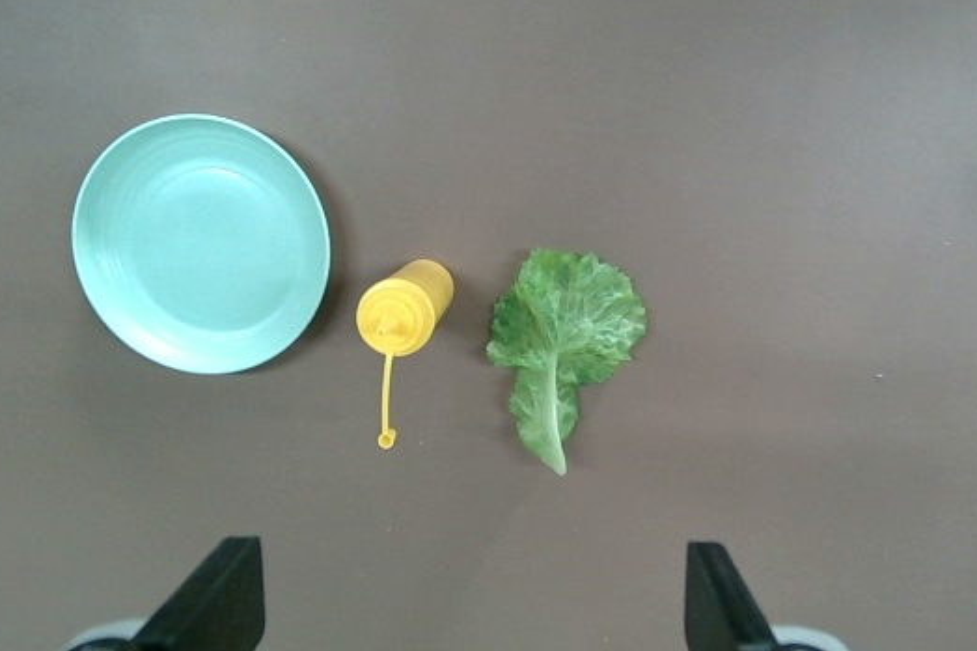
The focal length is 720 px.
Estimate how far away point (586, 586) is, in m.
0.62
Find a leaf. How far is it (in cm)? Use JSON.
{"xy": [567, 321], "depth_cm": 56.3}
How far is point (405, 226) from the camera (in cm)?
57.2
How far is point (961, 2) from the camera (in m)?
0.54
